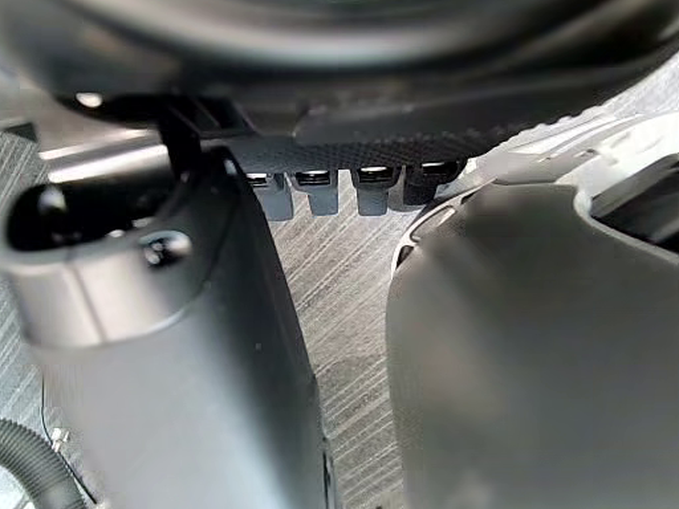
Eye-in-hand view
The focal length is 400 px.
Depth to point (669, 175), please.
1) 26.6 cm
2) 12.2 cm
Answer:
2) 12.2 cm
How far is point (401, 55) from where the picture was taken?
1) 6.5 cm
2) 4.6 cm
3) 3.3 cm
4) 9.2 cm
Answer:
2) 4.6 cm
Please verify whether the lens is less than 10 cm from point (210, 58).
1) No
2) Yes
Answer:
2) Yes
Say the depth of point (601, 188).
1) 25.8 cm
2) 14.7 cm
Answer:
2) 14.7 cm
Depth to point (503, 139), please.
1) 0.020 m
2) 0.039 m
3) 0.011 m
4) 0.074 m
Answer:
4) 0.074 m
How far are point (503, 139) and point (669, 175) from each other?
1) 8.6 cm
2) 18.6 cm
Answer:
1) 8.6 cm
